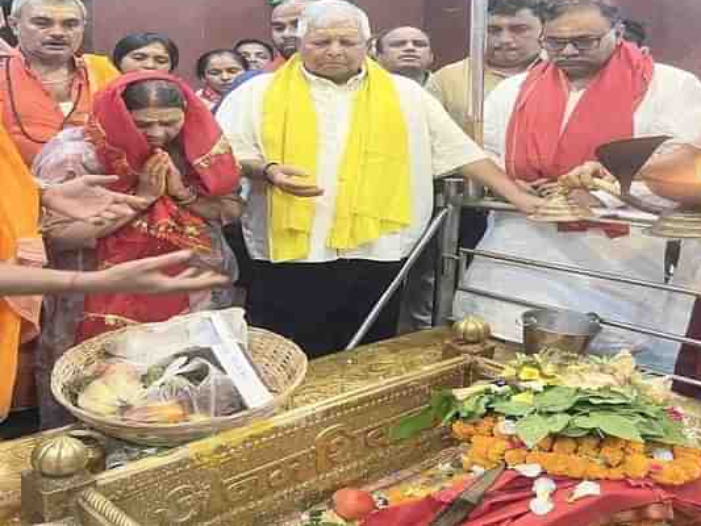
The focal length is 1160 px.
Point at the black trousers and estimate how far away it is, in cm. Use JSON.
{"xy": [322, 301], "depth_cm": 294.1}
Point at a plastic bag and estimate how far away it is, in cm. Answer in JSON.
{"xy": [172, 337], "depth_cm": 223.3}
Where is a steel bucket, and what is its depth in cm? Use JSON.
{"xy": [558, 330], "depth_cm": 247.9}
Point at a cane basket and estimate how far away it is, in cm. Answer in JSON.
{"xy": [261, 351], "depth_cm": 227.9}
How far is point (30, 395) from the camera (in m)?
2.53
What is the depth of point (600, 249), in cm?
274.0
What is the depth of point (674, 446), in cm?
196.4
